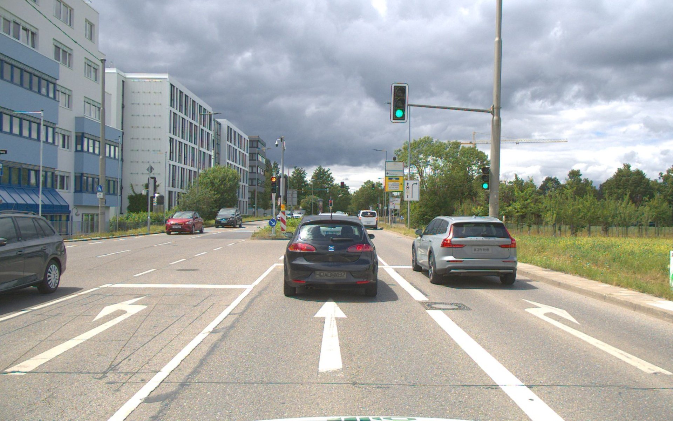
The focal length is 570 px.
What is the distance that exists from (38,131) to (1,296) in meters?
42.6

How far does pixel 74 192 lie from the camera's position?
5362cm

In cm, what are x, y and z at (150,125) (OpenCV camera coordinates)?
(-2600, -1052, 7703)

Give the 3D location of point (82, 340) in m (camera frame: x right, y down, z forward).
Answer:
(-3.03, 1.49, 6.60)

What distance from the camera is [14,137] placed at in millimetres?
42536

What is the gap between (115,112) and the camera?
244ft

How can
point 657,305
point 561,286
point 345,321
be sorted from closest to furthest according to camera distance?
point 345,321 → point 657,305 → point 561,286

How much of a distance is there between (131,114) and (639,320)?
3051 inches

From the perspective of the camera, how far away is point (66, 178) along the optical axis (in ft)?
172

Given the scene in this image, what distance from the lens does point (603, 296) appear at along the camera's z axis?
33.9 ft

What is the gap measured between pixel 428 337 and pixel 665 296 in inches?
206

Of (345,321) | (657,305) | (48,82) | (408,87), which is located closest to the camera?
(345,321)

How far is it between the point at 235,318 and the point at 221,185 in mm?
53371

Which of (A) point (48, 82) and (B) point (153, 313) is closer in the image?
(B) point (153, 313)

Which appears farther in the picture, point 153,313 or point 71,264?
point 71,264

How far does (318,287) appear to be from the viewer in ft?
31.5

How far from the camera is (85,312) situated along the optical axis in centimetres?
856

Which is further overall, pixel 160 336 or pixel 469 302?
pixel 469 302

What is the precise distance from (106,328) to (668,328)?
7503mm

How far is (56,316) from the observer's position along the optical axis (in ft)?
27.1

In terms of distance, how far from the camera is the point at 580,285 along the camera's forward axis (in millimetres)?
11374

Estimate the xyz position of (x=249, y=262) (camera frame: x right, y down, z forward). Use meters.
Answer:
(-2.76, 1.59, 16.88)

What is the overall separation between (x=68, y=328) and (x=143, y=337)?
122 cm
